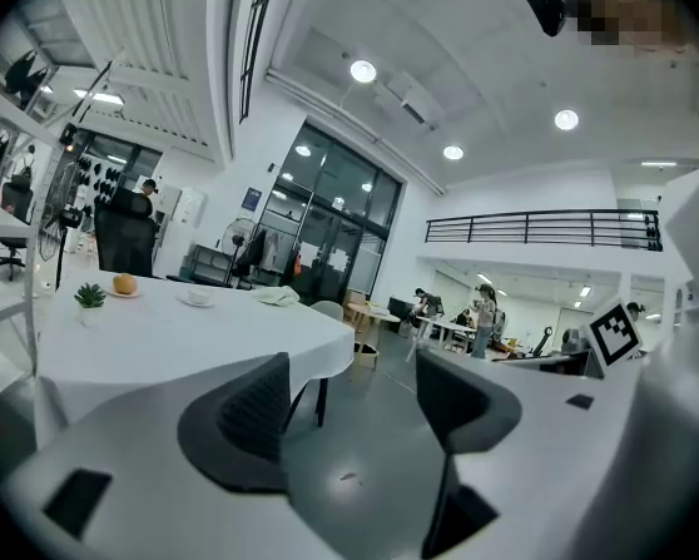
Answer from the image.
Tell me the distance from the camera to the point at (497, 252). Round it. Its depth is about 381cm.
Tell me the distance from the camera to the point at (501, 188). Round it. Its depth is about 391cm.
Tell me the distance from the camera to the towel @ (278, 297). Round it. Its depth is about 100cm.
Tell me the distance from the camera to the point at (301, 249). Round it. Its depth is about 433cm.
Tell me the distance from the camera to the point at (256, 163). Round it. Its depth is about 330cm.
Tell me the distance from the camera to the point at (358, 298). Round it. Its depth is about 483cm.
